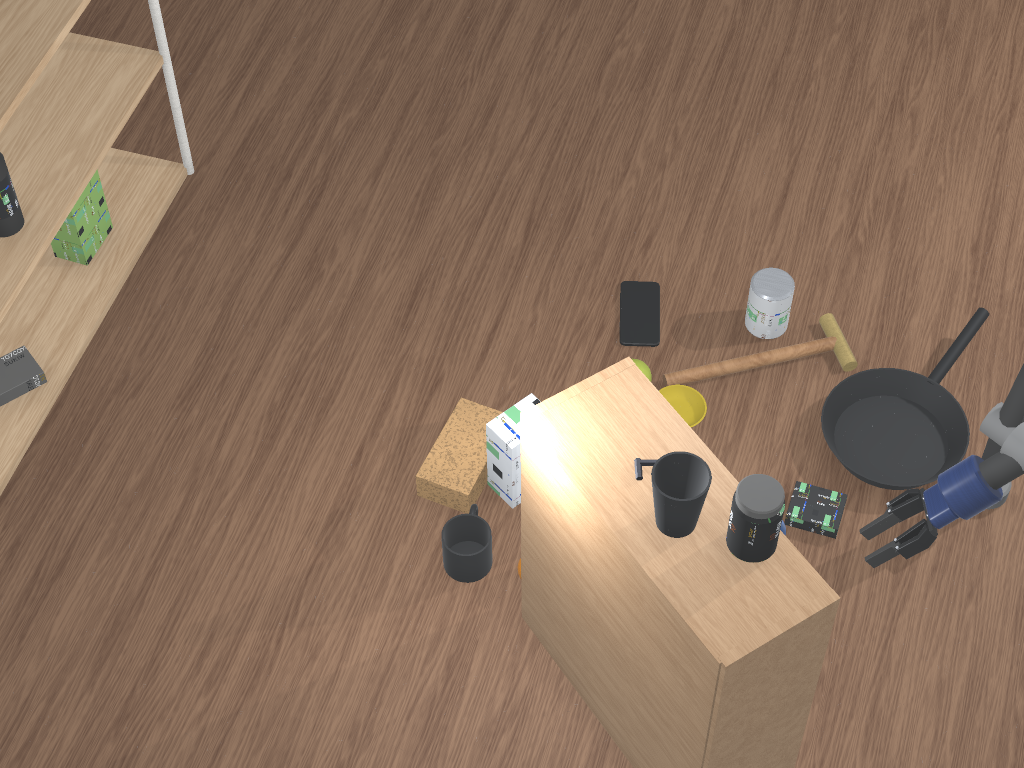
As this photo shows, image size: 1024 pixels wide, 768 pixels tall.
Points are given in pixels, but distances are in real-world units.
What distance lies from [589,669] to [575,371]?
0.639 m

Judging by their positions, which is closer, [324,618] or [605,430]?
[605,430]

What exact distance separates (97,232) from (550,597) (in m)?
1.146

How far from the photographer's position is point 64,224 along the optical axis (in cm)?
306.8

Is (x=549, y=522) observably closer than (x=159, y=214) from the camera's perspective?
Yes

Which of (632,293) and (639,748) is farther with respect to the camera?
(632,293)

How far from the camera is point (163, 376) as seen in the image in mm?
3011

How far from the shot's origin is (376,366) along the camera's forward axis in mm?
3021

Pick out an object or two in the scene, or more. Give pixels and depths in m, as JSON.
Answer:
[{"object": "box", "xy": [458, 458], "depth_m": 2.833}, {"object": "hammer", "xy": [773, 357], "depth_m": 2.999}]

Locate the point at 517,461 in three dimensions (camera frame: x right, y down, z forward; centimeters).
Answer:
(0.9, 12.0, 274.9)

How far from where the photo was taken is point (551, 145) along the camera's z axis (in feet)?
10.970

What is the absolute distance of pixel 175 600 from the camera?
2.742 m

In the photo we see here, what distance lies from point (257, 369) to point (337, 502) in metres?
0.313

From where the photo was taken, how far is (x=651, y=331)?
3054 millimetres

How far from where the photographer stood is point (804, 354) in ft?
9.876

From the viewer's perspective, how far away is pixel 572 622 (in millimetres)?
2511

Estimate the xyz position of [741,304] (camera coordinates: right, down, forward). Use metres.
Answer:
(0.402, -0.139, 3.101)

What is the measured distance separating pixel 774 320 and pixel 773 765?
2.786 ft
